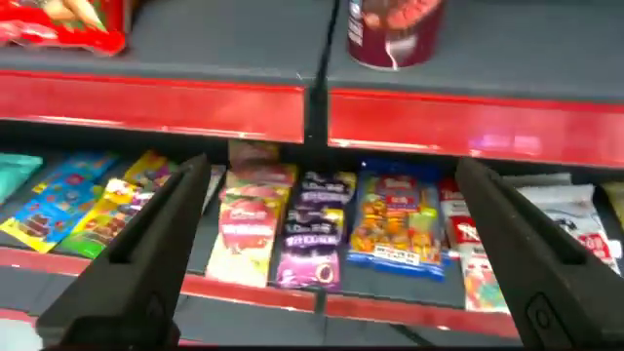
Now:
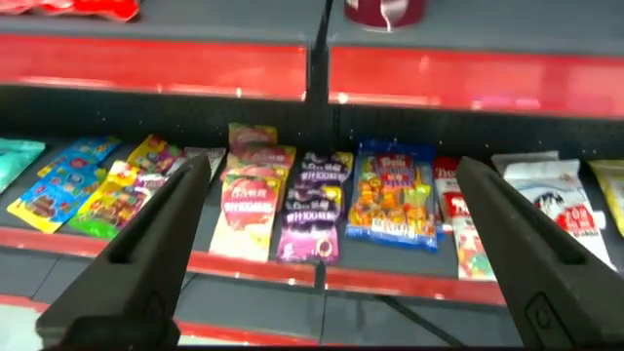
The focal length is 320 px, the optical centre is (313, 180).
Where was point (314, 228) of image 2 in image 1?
[314, 253]
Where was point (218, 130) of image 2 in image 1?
[218, 145]
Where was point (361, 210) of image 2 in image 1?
[363, 234]
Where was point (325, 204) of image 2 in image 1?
[326, 227]
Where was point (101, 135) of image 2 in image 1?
[99, 149]
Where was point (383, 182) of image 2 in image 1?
[387, 205]
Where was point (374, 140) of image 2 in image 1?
[378, 159]
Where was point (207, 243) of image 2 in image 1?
[203, 266]
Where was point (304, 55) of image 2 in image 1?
[302, 96]
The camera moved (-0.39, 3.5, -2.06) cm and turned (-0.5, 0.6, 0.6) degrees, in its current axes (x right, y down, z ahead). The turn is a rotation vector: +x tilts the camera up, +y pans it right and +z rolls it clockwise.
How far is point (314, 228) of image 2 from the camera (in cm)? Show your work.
In image 1: (314, 253)
Lens distortion: small
Corrected for the turn = (314, 253) rotated by (0.5, -0.6, -0.6) degrees = (311, 250)
Parallax in y = 250 − 228 = 22 px
Pixels from centre = 250 − 180 = 70 px
Depth = (focal length × move down − pixels from centre × move ahead) ÷ parallax = (320 × 3.5 − 70 × (-2.06)) ÷ 22 = (1120 − (-144.2)) ÷ 22 = 1264.2 ÷ 22 = 57.5 cm
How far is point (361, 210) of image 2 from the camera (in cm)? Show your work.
In image 1: (363, 234)
Lens distortion: small
Corrected for the turn = (363, 234) rotated by (0.5, -0.6, -0.6) degrees = (360, 231)
Parallax in y = 231 − 210 = 21 px
Pixels from centre = 231 − 180 = 51 px
Depth = (focal length × move down − pixels from centre × move ahead) ÷ parallax = (320 × 3.5 − 51 × (-2.06)) ÷ 21 = (1120 − (-105.06)) ÷ 21 = 1225.06 ÷ 21 = 58.3 cm
